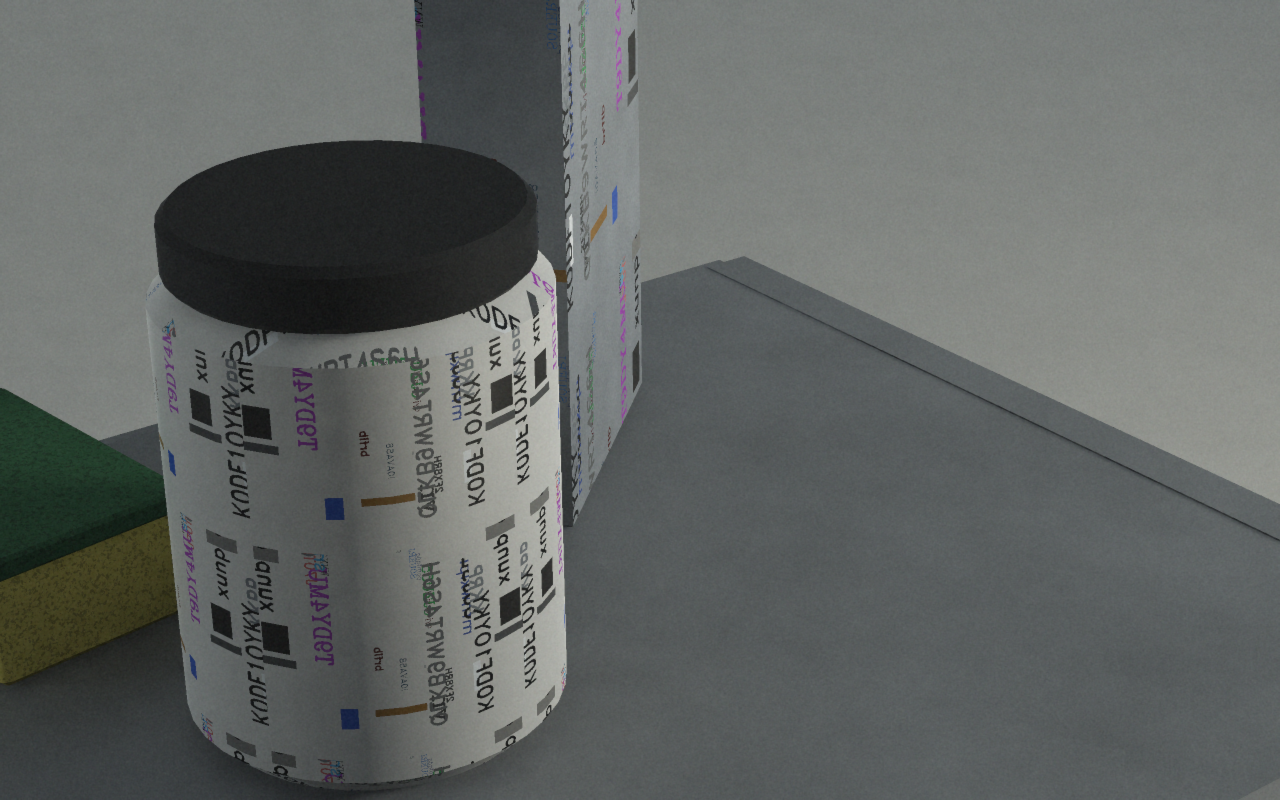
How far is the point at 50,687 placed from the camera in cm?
57.8

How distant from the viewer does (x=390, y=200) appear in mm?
517

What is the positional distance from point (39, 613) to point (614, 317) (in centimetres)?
18.8

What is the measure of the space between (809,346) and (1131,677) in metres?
0.21

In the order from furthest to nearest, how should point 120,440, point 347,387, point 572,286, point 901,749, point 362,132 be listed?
1. point 362,132
2. point 120,440
3. point 572,286
4. point 901,749
5. point 347,387

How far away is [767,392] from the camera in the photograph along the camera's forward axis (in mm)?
726

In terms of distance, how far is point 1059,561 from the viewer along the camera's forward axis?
62.9 centimetres

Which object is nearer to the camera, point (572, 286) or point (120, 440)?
point (572, 286)

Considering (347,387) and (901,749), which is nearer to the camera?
(347,387)

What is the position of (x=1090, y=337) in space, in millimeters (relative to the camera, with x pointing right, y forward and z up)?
(283, 1511, 39)

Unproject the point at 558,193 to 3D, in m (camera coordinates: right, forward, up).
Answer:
(-0.021, 0.608, 0.052)

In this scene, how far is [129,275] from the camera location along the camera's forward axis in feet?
5.33

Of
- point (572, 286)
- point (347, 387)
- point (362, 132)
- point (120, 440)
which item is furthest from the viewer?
point (362, 132)

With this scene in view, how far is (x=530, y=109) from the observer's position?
23.62 inches

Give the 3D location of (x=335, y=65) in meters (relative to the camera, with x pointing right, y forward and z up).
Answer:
(-0.260, 2.054, 0.286)

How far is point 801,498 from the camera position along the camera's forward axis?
2.174 ft

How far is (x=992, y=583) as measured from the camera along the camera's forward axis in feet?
2.03

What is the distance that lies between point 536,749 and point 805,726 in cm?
6.3

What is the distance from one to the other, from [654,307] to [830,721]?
25.3 cm

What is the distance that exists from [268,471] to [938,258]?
1.18 metres

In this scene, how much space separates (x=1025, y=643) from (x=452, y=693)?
15.1 cm

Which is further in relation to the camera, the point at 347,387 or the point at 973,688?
the point at 973,688

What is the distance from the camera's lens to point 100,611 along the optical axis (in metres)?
0.59
